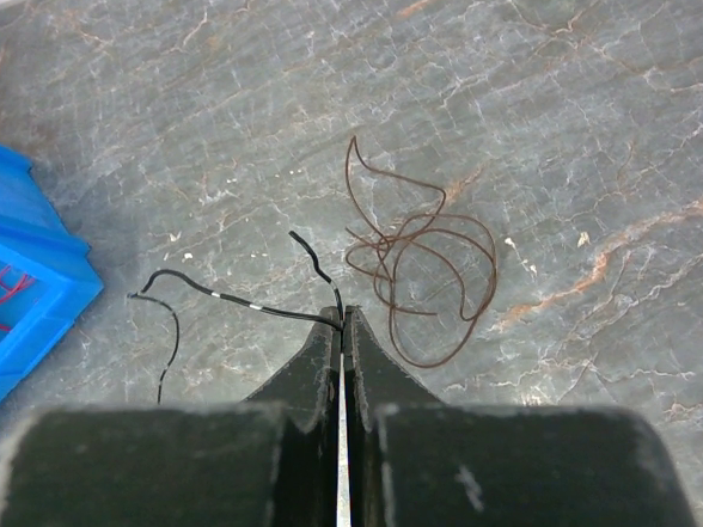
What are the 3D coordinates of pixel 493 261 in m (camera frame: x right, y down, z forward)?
(0.100, -0.002, 0.330)

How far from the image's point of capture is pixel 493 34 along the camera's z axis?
366mm

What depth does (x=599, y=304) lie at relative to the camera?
12.07 inches

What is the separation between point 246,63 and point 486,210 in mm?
261

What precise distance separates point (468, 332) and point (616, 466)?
30.4 centimetres

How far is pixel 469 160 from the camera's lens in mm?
351

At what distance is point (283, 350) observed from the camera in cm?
36.5

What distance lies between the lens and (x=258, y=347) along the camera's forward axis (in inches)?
14.61

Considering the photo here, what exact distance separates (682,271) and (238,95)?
37.7cm

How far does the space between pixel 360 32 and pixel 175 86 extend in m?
0.189

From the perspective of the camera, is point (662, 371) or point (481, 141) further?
point (481, 141)

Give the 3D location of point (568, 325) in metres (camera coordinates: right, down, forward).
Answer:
(0.144, 0.041, 0.309)

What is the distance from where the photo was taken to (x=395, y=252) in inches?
13.93

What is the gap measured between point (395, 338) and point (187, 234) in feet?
0.681

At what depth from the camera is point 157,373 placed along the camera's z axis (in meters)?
0.394

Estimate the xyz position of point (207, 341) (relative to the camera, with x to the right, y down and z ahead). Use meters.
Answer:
(-0.119, 0.064, 0.386)

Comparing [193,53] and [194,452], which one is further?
[193,53]

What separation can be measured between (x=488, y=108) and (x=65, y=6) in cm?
49.7

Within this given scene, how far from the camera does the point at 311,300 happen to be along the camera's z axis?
36.6 cm

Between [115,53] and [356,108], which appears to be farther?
[115,53]

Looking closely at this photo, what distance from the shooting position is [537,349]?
1.024 feet

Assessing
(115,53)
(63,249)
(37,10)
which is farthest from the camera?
(37,10)

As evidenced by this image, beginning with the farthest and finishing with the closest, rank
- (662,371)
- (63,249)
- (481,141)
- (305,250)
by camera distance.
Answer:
(63,249)
(305,250)
(481,141)
(662,371)
